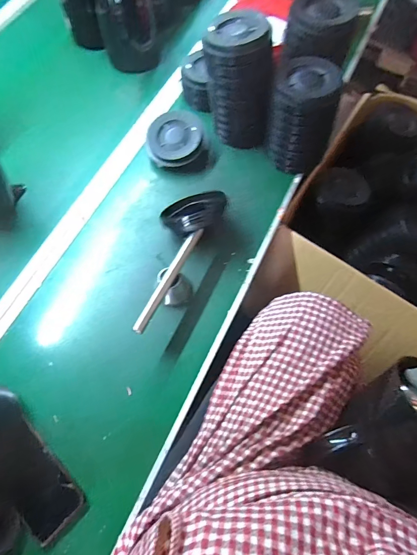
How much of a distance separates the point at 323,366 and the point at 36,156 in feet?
2.32

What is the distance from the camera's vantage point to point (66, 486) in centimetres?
48.0

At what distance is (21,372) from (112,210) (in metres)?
0.33

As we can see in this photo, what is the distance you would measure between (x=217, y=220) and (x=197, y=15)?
68.5cm

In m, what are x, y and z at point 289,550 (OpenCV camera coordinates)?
(0.055, 0.186, 0.232)

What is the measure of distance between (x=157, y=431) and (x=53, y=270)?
338 mm

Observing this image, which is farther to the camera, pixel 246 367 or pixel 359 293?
pixel 359 293

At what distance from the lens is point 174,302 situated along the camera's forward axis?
0.59 m

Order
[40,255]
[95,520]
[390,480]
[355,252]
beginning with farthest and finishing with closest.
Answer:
[355,252]
[40,255]
[95,520]
[390,480]

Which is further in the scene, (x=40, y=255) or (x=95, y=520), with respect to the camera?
(x=40, y=255)

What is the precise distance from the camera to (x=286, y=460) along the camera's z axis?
0.41 meters

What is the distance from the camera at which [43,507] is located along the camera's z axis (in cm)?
47.2

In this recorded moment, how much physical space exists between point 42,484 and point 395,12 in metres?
1.59

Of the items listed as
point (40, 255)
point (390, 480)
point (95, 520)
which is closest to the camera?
point (390, 480)

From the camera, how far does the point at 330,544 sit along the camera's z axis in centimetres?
24.5

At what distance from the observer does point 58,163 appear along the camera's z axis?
74.0 cm

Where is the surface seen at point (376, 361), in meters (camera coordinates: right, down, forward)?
(0.329, 0.165, 0.667)

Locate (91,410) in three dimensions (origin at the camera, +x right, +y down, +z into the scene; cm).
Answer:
(-17.9, 20.5, 52.3)

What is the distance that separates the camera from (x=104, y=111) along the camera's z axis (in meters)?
0.81

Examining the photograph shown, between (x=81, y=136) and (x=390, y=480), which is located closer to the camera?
(x=390, y=480)

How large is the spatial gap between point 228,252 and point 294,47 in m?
0.40

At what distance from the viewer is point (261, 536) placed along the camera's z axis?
0.24 meters

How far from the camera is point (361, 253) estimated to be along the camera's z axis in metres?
0.76
